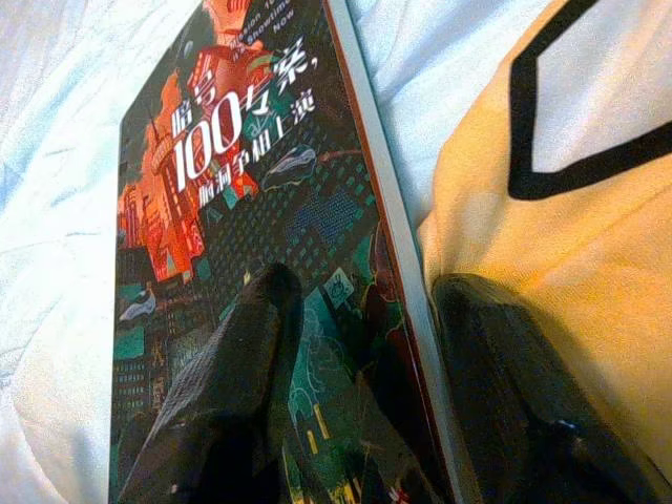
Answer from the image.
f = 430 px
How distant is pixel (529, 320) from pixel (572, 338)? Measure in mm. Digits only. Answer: 9
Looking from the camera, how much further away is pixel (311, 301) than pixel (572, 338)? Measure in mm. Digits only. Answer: 40
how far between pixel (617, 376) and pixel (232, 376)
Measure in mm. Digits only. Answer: 65
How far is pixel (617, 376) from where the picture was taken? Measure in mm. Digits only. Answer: 74
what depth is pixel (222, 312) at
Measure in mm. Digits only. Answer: 144
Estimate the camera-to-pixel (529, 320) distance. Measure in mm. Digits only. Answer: 78
